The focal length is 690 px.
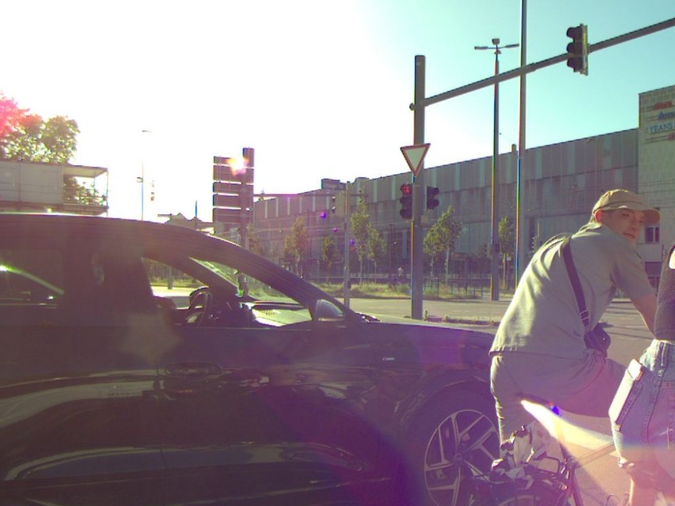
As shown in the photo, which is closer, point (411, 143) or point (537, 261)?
point (537, 261)

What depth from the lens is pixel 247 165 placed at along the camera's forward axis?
111 ft

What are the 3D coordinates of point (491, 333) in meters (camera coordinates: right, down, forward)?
(0.59, 0.29, 2.57)

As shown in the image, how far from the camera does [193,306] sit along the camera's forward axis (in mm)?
4705

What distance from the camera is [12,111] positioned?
67.8 metres

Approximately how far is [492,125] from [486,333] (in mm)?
39422

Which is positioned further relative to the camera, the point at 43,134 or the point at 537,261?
the point at 43,134

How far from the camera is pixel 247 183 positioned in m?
33.6

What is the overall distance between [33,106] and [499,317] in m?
75.5

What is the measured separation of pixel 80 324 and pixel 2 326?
0.30m

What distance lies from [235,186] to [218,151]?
5.67ft

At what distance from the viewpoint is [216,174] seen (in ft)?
109

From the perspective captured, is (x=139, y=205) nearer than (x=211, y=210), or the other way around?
(x=211, y=210)

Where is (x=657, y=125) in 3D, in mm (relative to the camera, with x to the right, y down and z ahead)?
(33352, -12809, 69856)

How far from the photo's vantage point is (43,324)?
9.79 ft

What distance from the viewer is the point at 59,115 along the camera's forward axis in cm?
6783

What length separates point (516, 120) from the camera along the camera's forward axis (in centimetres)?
1951

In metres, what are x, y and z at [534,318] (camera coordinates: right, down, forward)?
(0.71, 0.23, 2.42)

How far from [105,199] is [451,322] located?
47202 mm

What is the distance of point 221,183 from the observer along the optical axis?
109ft

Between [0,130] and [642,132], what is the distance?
62.9 meters

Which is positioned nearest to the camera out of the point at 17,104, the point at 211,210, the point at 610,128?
the point at 211,210

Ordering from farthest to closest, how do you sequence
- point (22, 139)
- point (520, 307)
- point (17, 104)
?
point (17, 104) > point (22, 139) > point (520, 307)
